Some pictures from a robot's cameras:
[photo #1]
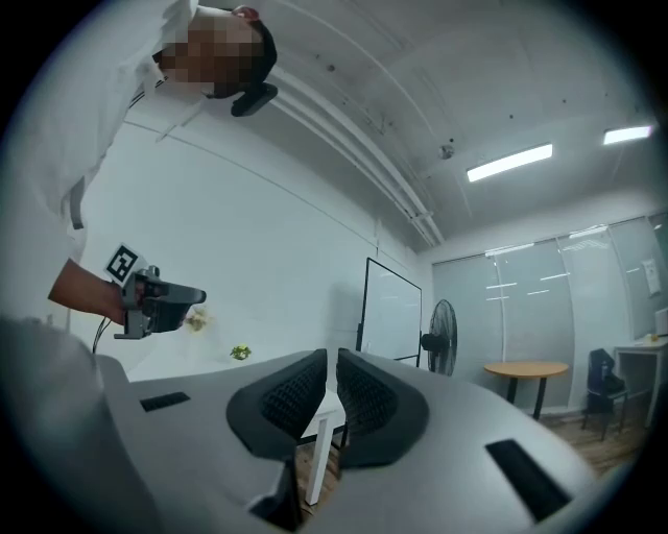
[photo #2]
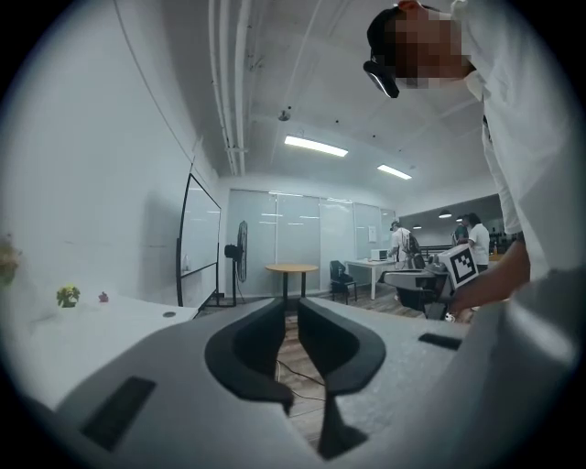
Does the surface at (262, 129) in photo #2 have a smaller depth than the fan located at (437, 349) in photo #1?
No
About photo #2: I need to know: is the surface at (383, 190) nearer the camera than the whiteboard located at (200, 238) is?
No
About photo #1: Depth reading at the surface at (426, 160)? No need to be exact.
Around 7 ft
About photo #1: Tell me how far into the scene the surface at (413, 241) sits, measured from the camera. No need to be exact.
Around 10 ft
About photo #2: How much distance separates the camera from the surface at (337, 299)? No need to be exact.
Around 9 ft
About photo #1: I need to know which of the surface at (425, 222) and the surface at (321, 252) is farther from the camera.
The surface at (425, 222)
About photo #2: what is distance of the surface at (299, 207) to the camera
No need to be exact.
Around 11 ft
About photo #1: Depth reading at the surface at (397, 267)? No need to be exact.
Around 8 ft
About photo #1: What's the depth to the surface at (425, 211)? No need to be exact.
Around 7 ft
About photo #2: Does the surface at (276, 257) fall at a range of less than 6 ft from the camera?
No
